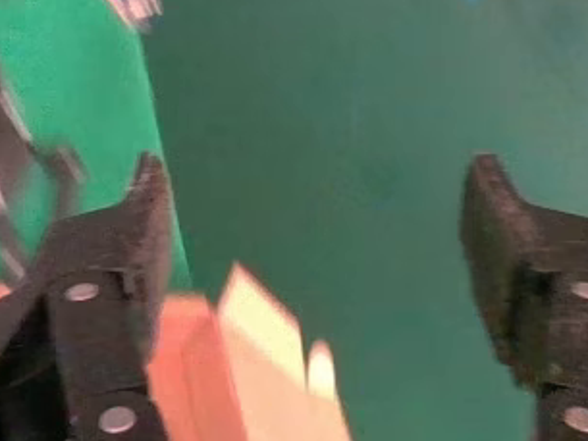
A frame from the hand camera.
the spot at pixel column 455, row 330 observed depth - 77.4 centimeters.
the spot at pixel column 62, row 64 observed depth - 70.7 centimeters.
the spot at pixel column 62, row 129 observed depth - 66.0 centimeters.
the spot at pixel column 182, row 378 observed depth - 54.8 centimeters.
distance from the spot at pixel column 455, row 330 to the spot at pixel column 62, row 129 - 38.8 centimeters.
